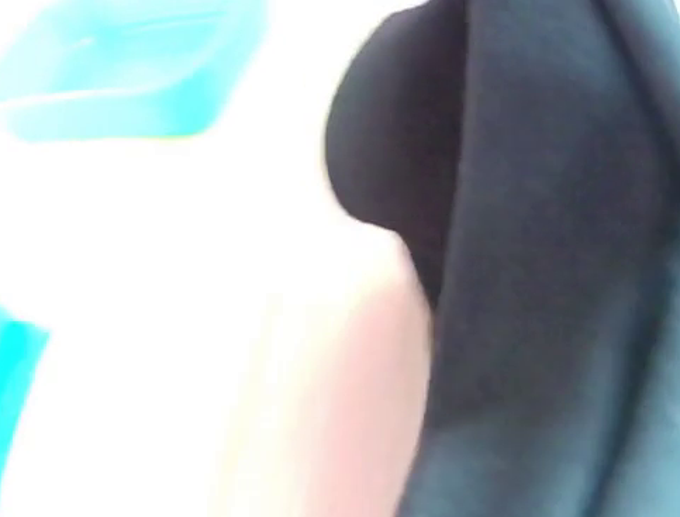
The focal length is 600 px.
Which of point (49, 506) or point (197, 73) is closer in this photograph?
point (49, 506)

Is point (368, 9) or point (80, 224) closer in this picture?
point (80, 224)

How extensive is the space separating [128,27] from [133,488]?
58.8cm

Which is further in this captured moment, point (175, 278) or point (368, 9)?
point (368, 9)

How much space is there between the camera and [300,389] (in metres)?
0.390

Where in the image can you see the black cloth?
[553,310]

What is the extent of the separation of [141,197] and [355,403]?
0.939 feet

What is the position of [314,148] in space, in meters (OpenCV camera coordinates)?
(-0.022, -0.095, 0.507)

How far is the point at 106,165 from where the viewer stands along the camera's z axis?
0.565 meters

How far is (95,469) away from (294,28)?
48.6cm

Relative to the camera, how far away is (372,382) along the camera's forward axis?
38.2 cm

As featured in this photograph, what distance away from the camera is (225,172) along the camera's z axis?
0.515 meters

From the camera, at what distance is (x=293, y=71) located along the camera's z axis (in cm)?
57.5

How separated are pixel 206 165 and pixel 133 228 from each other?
0.087 metres

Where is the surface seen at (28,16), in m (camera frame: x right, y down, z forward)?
(-0.405, -0.333, 0.645)

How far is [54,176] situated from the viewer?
1.901 ft

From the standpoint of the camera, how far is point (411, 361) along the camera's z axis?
1.259 feet

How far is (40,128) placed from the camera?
57.8 cm
